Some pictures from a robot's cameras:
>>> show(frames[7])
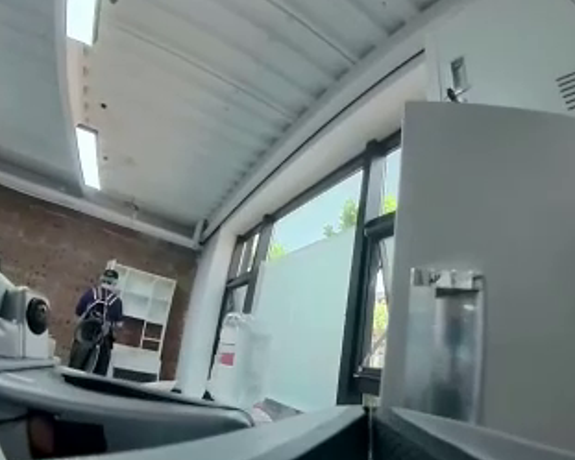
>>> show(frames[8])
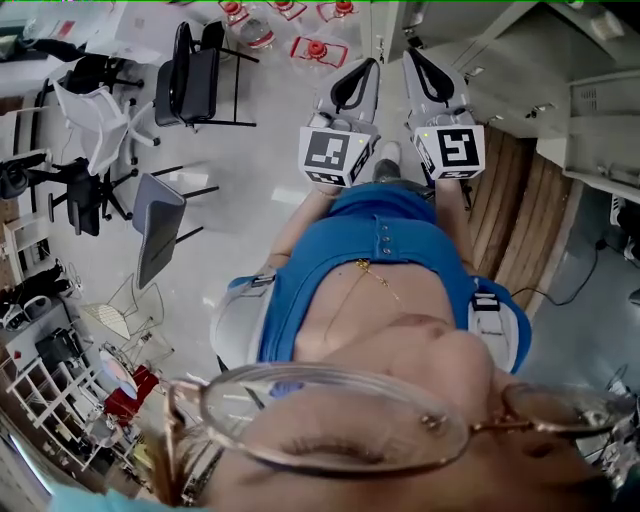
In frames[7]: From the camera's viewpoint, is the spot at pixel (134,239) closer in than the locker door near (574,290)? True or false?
false
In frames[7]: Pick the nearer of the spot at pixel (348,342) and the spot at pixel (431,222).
spot at pixel (431,222)
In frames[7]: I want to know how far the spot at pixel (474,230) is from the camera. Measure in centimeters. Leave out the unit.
14
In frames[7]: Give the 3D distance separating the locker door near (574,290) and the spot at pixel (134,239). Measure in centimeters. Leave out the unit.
519
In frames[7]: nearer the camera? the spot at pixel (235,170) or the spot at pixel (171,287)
spot at pixel (235,170)
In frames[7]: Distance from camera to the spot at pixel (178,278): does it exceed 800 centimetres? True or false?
false
